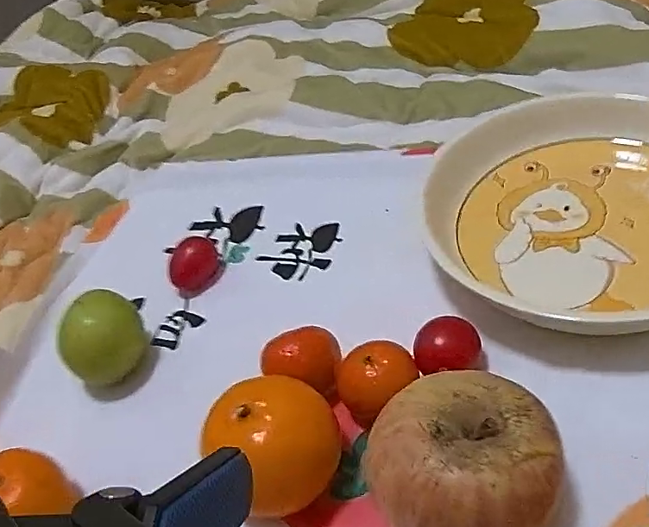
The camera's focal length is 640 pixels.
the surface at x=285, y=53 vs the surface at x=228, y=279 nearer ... the surface at x=228, y=279
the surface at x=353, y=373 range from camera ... 281 millimetres
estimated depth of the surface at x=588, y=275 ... 308 millimetres
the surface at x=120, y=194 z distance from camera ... 960 millimetres
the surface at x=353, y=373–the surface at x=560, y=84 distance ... 658 millimetres
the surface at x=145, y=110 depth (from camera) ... 1080 millimetres
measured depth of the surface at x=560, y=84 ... 792 millimetres
